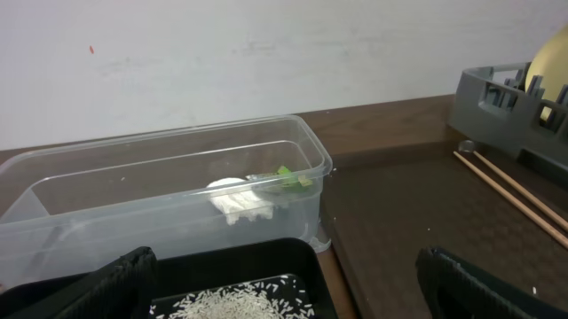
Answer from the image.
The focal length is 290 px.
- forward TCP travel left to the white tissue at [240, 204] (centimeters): 14
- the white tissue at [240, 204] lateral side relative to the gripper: left
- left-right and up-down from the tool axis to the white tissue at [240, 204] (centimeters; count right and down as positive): (-4, 8)
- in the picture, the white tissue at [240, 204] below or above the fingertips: above
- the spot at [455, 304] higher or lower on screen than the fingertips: lower
